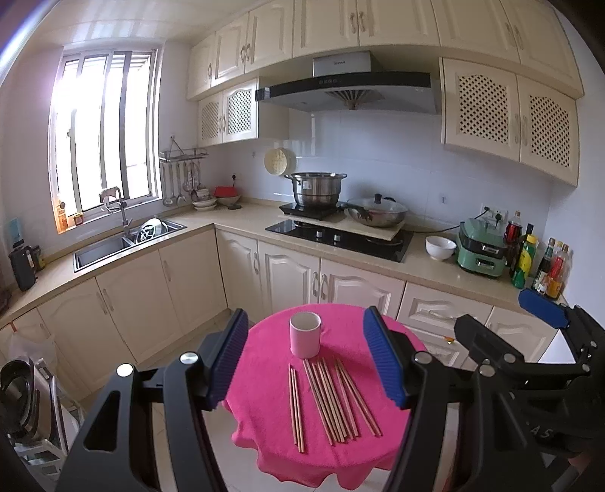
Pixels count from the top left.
Question: For the spot at (200, 141) and the spot at (123, 251), whose distance to the camera is larger?
Answer: the spot at (200, 141)

Question: Could you estimate how much farther the spot at (155, 101) is from the camera than the spot at (245, 62)? Report lengths in meters. Round it.
Answer: about 0.22 meters

Question: How far away does the spot at (121, 301) sit from the point where this was shot? Report lengths in meters. Round it.
Answer: about 0.97 meters

Question: Camera distance of the spot at (126, 207)? Report lengths in meters. Round it.
Answer: about 1.35 meters

Question: Quick one: depth of the spot at (265, 450)? Report lengths in meters. Round it.
Answer: about 0.34 meters

Question: The spot at (265, 450) is how far from the spot at (155, 101)? Report lengths in meters. Round it.
Answer: about 2.15 meters

